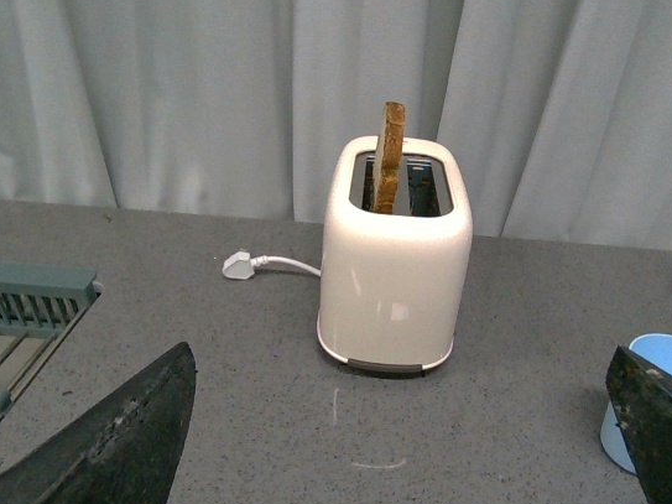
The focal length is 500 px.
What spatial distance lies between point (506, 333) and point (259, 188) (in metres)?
0.397

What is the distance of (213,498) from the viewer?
36.2cm

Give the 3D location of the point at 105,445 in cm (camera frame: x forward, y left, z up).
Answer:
(7.0, 3.3, -2.7)

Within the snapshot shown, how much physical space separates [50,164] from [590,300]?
763mm

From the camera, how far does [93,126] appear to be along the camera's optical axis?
2.268 feet

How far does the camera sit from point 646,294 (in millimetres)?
612

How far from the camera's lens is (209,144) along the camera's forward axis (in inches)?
27.38

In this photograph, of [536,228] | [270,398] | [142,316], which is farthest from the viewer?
[536,228]

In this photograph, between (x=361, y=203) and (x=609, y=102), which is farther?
(x=609, y=102)

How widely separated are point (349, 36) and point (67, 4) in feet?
1.137

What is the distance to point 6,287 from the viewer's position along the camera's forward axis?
580mm

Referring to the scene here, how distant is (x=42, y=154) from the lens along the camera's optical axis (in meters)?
0.720

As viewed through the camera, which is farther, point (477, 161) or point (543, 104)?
point (477, 161)

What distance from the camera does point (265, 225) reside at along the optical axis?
72.6 cm

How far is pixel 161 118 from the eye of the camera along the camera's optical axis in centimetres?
68.6

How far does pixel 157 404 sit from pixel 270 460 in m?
0.341

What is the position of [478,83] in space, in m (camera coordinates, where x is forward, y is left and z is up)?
(0.595, -0.171, 0.202)

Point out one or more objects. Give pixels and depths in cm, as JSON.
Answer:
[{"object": "grey rack", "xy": [14, 327], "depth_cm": 59.7}]
